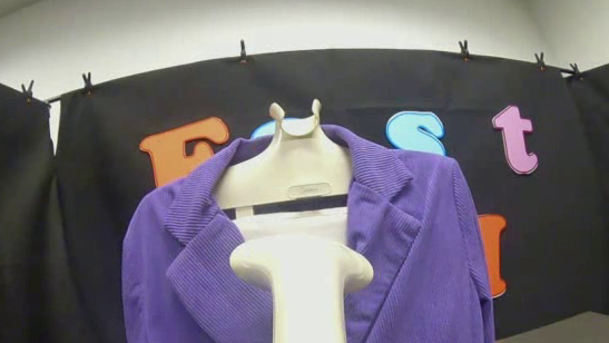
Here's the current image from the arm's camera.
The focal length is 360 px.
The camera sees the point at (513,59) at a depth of 1410 millimetres.
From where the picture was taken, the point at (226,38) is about 1354 millimetres away.
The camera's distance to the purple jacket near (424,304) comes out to 373 millimetres.
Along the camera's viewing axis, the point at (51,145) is 1024 millimetres out.
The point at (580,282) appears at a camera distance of 1055 millimetres.
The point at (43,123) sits 1012 millimetres from the camera.
